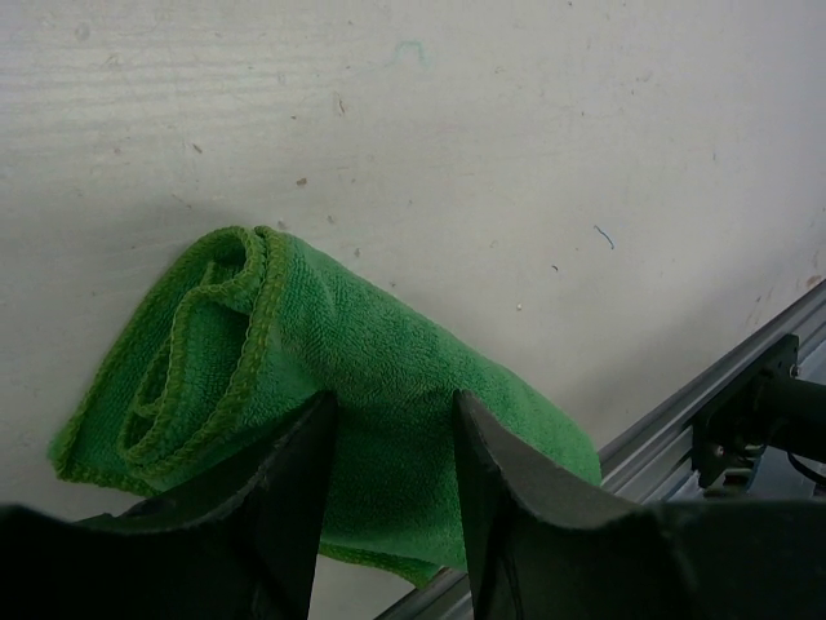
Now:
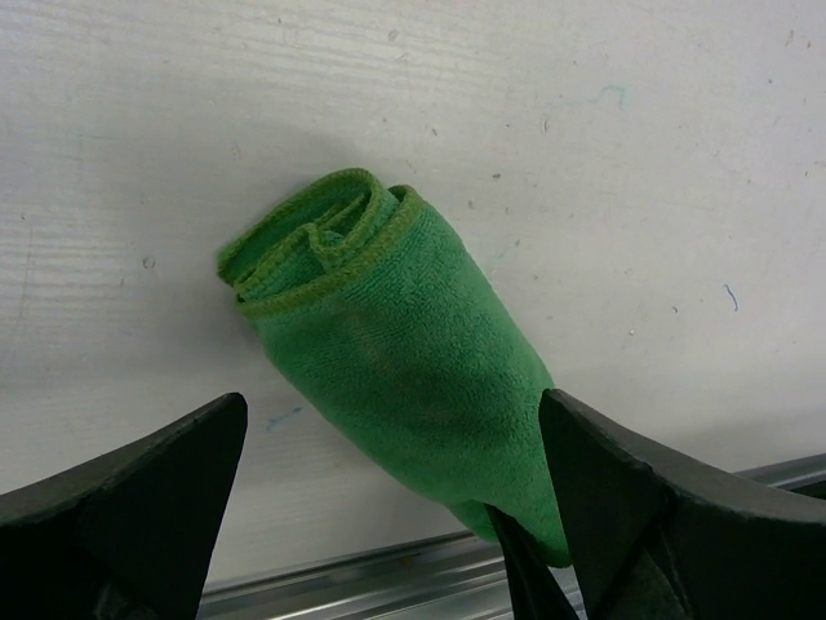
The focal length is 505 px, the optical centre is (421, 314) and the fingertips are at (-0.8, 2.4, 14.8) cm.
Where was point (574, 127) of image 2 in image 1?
[377, 99]
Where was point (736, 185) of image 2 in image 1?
[571, 121]
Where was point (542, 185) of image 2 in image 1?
[362, 177]
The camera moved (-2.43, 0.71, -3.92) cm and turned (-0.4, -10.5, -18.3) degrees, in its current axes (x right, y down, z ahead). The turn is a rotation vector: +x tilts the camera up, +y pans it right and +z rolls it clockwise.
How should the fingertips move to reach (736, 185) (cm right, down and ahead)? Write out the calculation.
Same point in image 1: (571, 121)
Lens distortion: small
With the camera's turn undone = (571, 121) rotated by (0.4, 10.5, 18.3) degrees = (739, 177)
Disparity in y = 177 - 185 = -8 px, too small to triangulate
Estimated depth ≈ 26.1 cm
Right of the camera ≈ 16.5 cm
Down from the camera ≈ -6.8 cm
Offset = (right, down, depth) - fingertips = (16.5, -6.8, 26.1) - (-0.8, 2.4, 14.8) = (17.3, -9.2, 11.3) cm
Between the fingers? no
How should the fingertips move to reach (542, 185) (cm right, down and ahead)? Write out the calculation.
Same point in image 1: (362, 177)
Lens distortion: small
With the camera's turn undone = (362, 177) rotated by (0.4, 10.5, 18.3) degrees = (500, 176)
Disparity in x = 500 - 542 = -42 px
Pixels from centre = 500 - 421 = 79 px
Depth = (focal length · move right - pixels from centre · move ahead) / disparity = (505 · (-2.43) - 79 · (-3.92)) / (-42) = (-1227.15 - (-309.68)) / (-42) = -917.47 / (-42) = 21.8 cm
Right of the camera = (x - centre x) · depth / focal length = (542 - 421) · 21.8 / 505 = 5.2 cm
Down from the camera = (y - centre y) · depth / focal length = (185 - 314) · 21.8 / 505 = -5.6 cm
Offset = (right, down, depth) - fingertips = (5.2, -5.6, 21.8) - (-0.8, 2.4, 14.8) = (6.0, -8.0, 7.0) cm
Between the fingers? no
